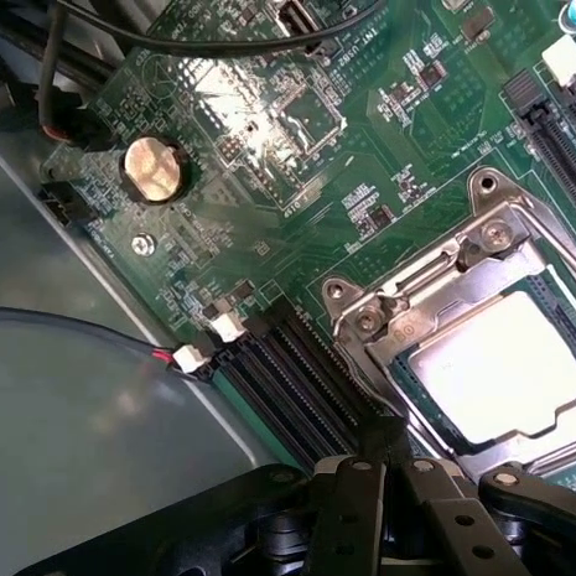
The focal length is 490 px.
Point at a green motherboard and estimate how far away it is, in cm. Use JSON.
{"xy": [258, 223], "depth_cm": 15.8}
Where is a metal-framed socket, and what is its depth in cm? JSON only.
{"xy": [364, 311], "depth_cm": 15.2}
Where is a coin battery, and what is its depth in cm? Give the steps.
Position in the image: (152, 167)
Edge pixels: (138, 139), (172, 198)
Apparent size = √((172 − 138)² + (198 − 139)²) = 68 px
True size ≈ 2.1 cm
Depth = focal length × true size / apparent size = 490 × 2.1 / 68 = 15.1 cm
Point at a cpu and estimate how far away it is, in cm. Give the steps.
Position in the image: (506, 366)
Edge pixels: (444, 412), (561, 337)
Apparent size = √((561 − 444)² + (412 − 337)²) = 139 px
True size ≈ 4.2 cm
Depth = focal length × true size / apparent size = 490 × 4.2 / 139 = 14.8 cm
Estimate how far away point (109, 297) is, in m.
0.172
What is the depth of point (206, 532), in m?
0.087
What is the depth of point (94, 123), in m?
0.153
